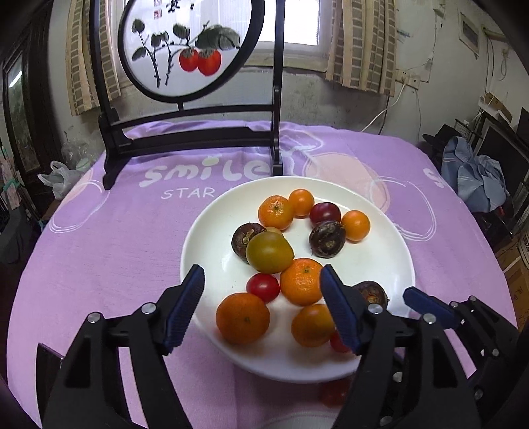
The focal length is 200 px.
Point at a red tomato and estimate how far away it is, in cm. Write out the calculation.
Pixel: (261, 285)
Edges: (250, 278), (278, 295)
Size in pixels = sqrt((278 - 250)^2 + (295 - 278)^2) = 33 px
Physical size ≈ 3.0 cm
Depth = focal length * physical size / size in pixels = 200 * 3.0 / 33 = 18.2 cm
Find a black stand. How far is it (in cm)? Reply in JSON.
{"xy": [122, 148], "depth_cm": 34.7}
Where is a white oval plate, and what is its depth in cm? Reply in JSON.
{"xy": [381, 258], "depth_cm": 21.8}
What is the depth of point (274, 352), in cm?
14.8
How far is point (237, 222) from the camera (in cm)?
25.5
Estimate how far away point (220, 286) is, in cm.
19.8
